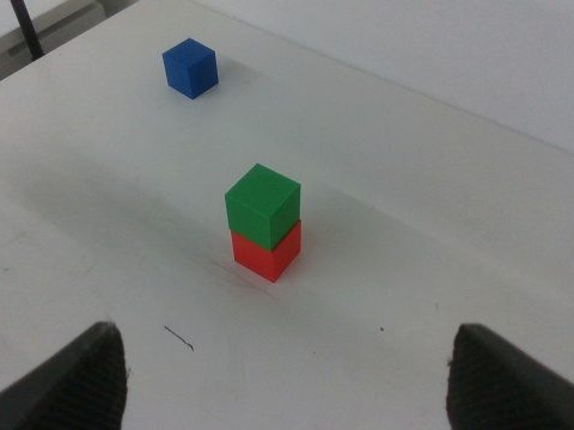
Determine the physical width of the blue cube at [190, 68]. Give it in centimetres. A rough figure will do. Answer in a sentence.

Measured across, the blue cube at [190, 68] comes to 8 cm.

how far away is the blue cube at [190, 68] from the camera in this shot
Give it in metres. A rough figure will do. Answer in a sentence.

The depth of the blue cube at [190, 68] is 0.71 m.

